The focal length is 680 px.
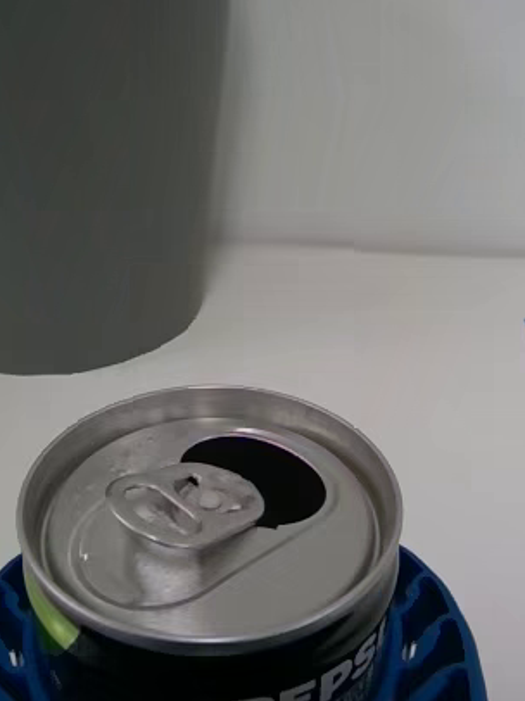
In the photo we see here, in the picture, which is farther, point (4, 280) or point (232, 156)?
point (232, 156)

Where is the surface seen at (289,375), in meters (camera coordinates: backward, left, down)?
(-0.324, -0.012, 0.012)

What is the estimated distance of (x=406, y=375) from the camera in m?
0.33

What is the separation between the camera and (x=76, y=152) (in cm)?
26.4

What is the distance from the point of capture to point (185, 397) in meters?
0.13

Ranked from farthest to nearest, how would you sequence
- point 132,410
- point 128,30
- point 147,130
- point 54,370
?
point 54,370
point 147,130
point 128,30
point 132,410

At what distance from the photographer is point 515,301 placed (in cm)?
40.1

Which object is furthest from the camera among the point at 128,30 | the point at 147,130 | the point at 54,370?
the point at 54,370

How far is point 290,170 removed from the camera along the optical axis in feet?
1.43

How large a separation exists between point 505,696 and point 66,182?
231 mm

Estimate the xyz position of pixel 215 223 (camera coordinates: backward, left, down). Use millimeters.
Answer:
(-459, 33, -86)

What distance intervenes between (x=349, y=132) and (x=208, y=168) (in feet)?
0.42

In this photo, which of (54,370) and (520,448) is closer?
(520,448)

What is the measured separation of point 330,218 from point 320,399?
0.18 m

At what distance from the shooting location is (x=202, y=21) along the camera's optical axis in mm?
276

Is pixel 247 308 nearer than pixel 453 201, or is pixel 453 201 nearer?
pixel 247 308

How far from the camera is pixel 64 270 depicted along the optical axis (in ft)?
0.95

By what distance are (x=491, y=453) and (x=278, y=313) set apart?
143 millimetres

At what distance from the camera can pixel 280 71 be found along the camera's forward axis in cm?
40.6

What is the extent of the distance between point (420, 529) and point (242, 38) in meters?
0.30

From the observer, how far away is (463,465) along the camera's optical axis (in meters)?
0.27

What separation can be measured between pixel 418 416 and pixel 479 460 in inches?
1.32

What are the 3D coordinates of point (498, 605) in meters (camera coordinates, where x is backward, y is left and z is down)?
(-0.216, -0.072, 0.078)
